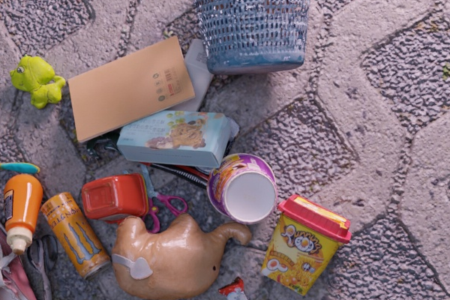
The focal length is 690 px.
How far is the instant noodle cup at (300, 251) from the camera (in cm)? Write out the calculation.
Edge pixels: (321, 206), (283, 285)
True size ~ 13.4 cm
Apparent size = sqrt((321 - 283)**2 + (285 - 206)**2) = 88 px
Distance from the camera = focal length * true size / apparent size = 690 * 13.4 / 88 = 105.1 cm
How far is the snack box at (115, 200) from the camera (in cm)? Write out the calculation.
Edge pixels: (82, 204), (146, 191)
True size ~ 10.7 cm
Apparent size = sqrt((146 - 82)**2 + (204 - 191)**2) = 65 px
Distance from the camera = focal length * true size / apparent size = 690 * 10.7 / 65 = 113.6 cm
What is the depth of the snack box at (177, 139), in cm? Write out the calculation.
Edge pixels: (120, 131), (228, 142)
True size ~ 17.5 cm
Apparent size = sqrt((228 - 120)**2 + (142 - 131)**2) = 109 px
Distance from the camera = focal length * true size / apparent size = 690 * 17.5 / 109 = 110.8 cm
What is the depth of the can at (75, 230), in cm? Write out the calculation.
Edge pixels: (51, 196), (97, 272)
True size ~ 14.8 cm
Apparent size = sqrt((97 - 51)**2 + (272 - 196)**2) = 89 px
Distance from the camera = focal length * true size / apparent size = 690 * 14.8 / 89 = 114.7 cm
